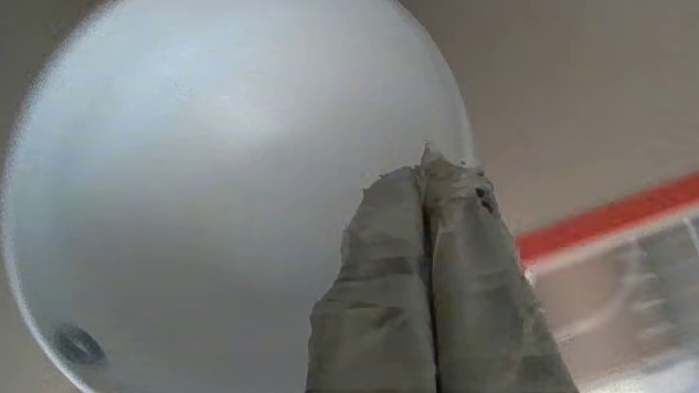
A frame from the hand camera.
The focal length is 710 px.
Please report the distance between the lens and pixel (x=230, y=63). 0.213 meters.
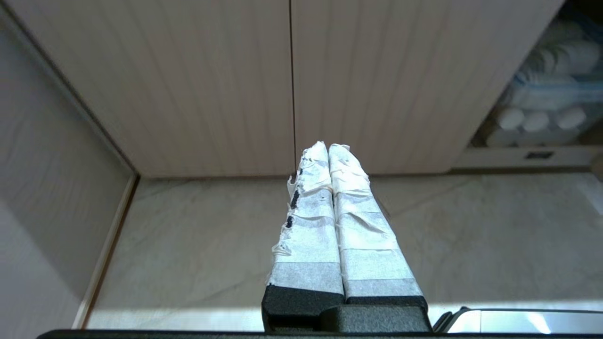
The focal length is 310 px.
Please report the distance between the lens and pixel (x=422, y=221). 0.830 meters.
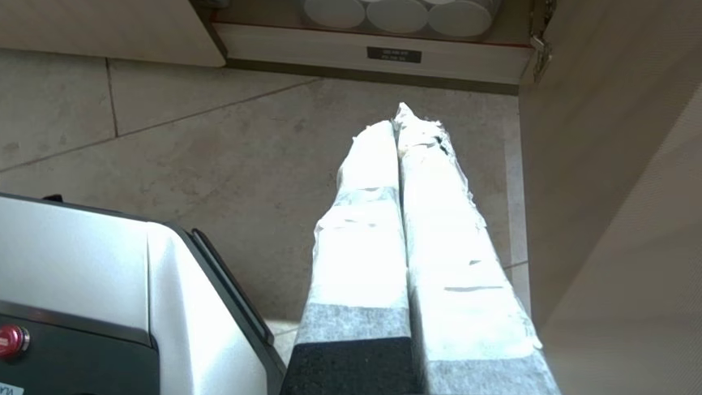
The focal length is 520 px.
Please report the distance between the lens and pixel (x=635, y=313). 0.342 meters.
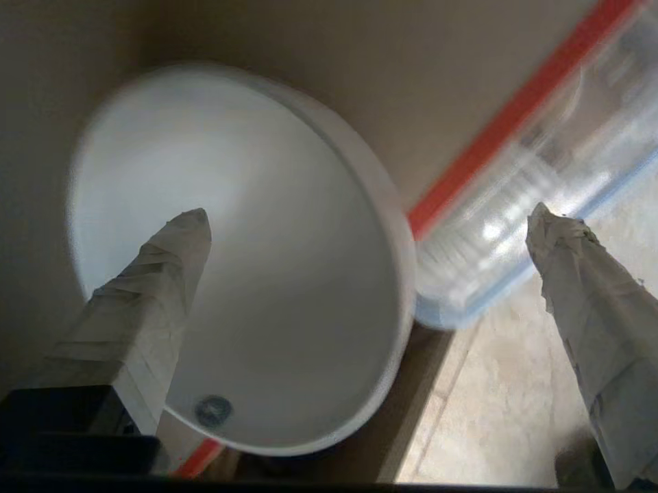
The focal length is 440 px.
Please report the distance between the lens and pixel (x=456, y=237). 0.368 meters.
